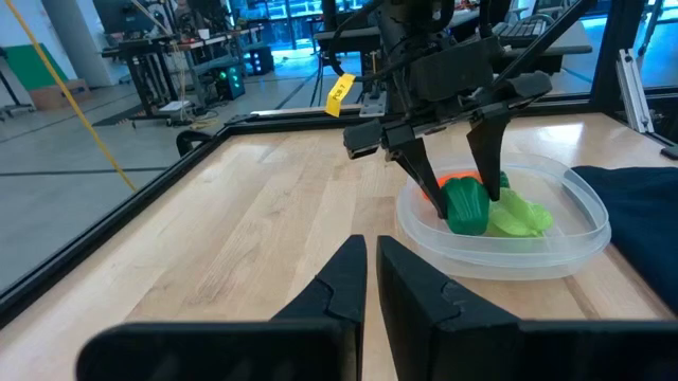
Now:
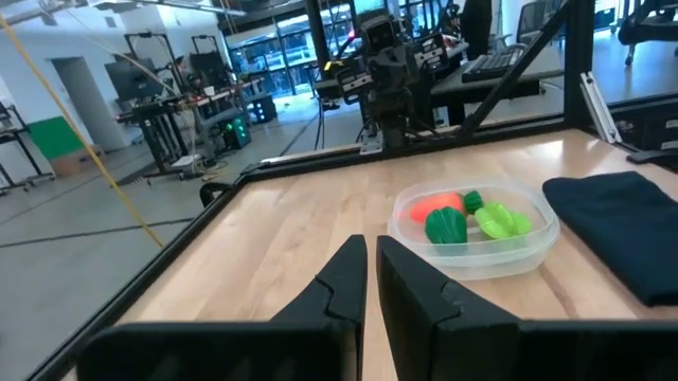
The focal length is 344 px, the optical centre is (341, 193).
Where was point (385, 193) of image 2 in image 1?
[383, 162]
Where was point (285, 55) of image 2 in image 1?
[288, 5]
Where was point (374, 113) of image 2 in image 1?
[380, 73]
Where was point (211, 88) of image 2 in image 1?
[206, 31]
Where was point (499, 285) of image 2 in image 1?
[513, 290]
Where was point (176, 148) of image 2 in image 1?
[165, 92]
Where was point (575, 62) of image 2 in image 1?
[615, 37]
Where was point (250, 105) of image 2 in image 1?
[247, 54]
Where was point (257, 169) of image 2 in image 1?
[244, 121]
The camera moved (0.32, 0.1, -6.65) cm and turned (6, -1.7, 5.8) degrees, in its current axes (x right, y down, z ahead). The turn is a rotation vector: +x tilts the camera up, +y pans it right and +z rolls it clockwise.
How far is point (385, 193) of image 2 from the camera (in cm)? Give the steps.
Match in image 1: (383, 162)
Lens distortion: small
With the camera's turn undone = (383, 162) rotated by (-6, 1.7, -5.8) degrees = (392, 193)
Disparity in x = 392 - 385 = 7 px, too small to triangulate
Estimated depth ~ 59.1 cm
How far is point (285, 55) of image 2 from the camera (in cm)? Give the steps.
Match in image 1: (288, 5)
Lens distortion: small
With the camera's turn undone = (288, 5) rotated by (-6, 1.7, -5.8) degrees = (285, 55)
Disparity in x = 285 - 285 = 0 px, too small to triangulate
Estimated depth ~ 487.6 cm
